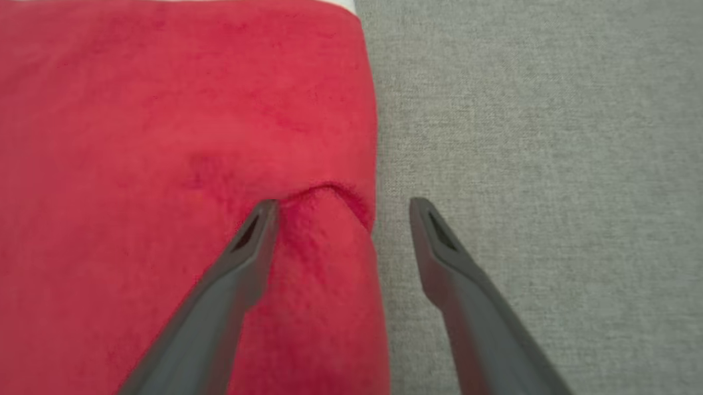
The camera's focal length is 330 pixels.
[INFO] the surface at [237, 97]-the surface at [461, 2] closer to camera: surface at [237, 97]
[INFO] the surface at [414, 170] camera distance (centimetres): 14
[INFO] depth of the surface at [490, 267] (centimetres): 12
